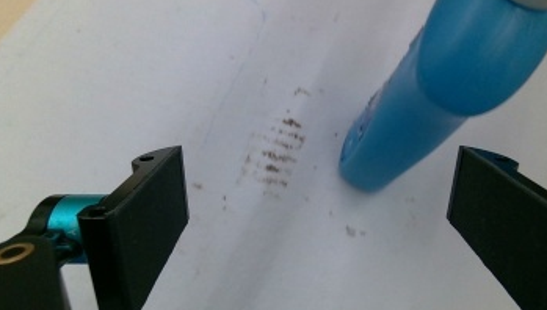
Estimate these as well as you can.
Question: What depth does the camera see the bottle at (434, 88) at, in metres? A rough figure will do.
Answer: 0.15 metres

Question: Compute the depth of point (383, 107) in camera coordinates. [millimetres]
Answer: 199 millimetres

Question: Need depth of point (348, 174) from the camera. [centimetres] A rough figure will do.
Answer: 27 centimetres

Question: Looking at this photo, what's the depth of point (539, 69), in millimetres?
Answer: 336 millimetres

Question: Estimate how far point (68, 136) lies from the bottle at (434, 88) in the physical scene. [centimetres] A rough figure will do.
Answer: 27 centimetres

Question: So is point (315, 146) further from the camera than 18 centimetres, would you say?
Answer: Yep

